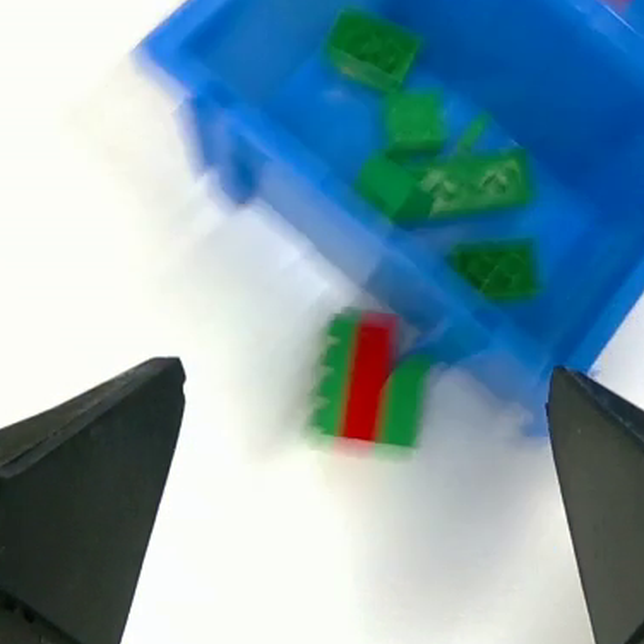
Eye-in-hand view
Prompt: Is the chunkier green square brick @ (372, 50) less than 20 millimetres wide from edge to edge?
Response: No

Prompt: If you use the blue bin @ (626, 136) as a reference, is the chunkier green square brick @ (372, 50) on the left or the right in the photo?
Response: Left

